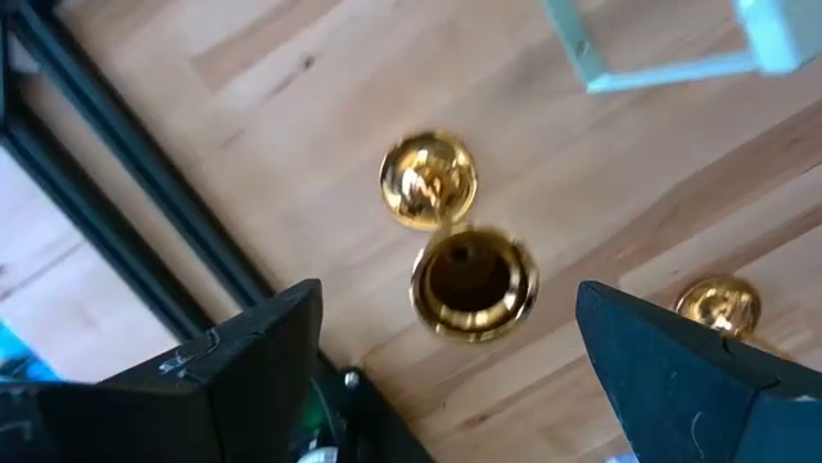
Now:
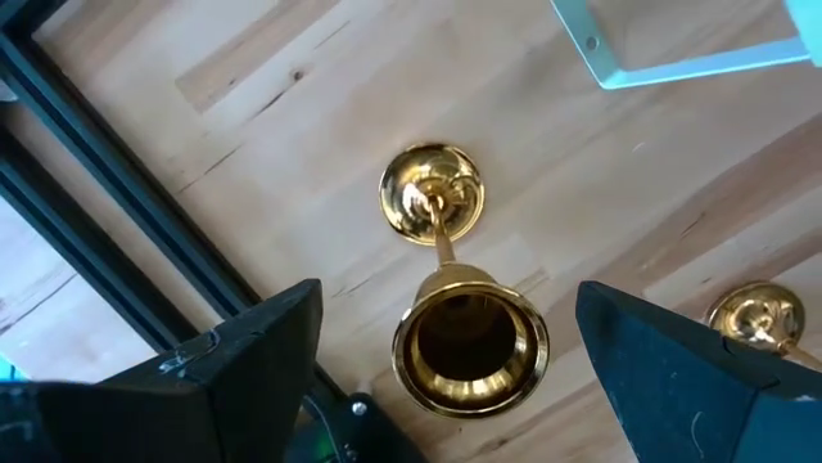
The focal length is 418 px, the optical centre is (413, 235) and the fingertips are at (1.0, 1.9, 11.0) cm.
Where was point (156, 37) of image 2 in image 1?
[174, 18]
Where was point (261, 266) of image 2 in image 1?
[264, 243]
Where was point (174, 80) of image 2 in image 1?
[190, 59]
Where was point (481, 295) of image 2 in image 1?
[481, 246]
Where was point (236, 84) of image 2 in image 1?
[249, 67]
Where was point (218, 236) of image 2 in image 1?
[225, 212]
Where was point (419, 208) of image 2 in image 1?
[417, 193]
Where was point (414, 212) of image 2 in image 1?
[412, 196]
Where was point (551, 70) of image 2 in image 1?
[542, 71]
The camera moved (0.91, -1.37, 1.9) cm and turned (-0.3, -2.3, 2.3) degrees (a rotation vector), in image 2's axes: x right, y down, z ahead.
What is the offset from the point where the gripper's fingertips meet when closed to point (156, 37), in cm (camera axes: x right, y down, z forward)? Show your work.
In image 1: (174, 18)
Lens distortion: small
Without the rotation = (174, 18) rotated by (0.3, 2.3, -2.3) degrees = (187, 29)
Shift in x = 187 − 156 = 31 px
Pixels from centre = 187 − 413 = -226 px
Depth = (focal length × move right − pixels from centre × move ahead) ÷ shift = (418 × 0.91 − (-226) × 1.9) ÷ 31 = (380.38 − (-429.4)) ÷ 31 = 809.78 ÷ 31 = 26.1 cm
Right of the camera ≈ -16.4 cm
Down from the camera ≈ -12.5 cm
From the fingertips = (right, down, depth) − fingertips = (-16.4, -12.5, 26.1) − (1.0, 1.9, 11.0) = (-17.4, -14.4, 15.1) cm
If I closed now, would that point be between the fingertips? no
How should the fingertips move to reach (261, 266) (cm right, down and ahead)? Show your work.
In image 1: (264, 243)
Lens distortion: small
Without the rotation = (264, 243) rotated by (0.3, 2.3, -2.3) degrees = (283, 246)
Shift in x = 283 − 261 = 22 px
Pixels from centre = 283 − 413 = -130 px
Depth = (focal length × move right − pixels from centre × move ahead) ÷ shift = (418 × 0.91 − (-130) × 1.9) ÷ 22 = (380.38 − (-247)) ÷ 22 = 627.38 ÷ 22 = 28.5 cm
Right of the camera ≈ -10.5 cm
Down from the camera ≈ 2.2 cm
From the fingertips = (right, down, depth) − fingertips = (-10.5, 2.2, 28.5) − (1.0, 1.9, 11.0) = (-11.5, 0.3, 17.5) cm
If I closed now, would that point be between the fingertips? no
